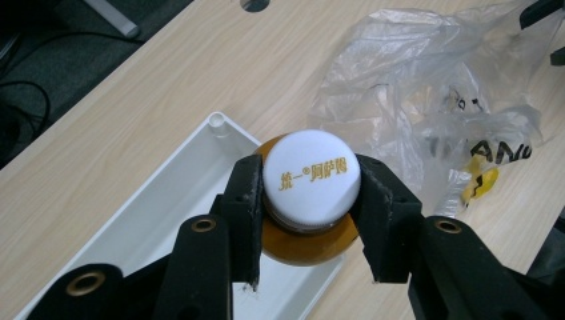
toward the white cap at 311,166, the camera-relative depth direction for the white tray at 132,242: closer
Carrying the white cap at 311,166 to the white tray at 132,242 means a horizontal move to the left in the frame.
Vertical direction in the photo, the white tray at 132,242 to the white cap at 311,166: up.
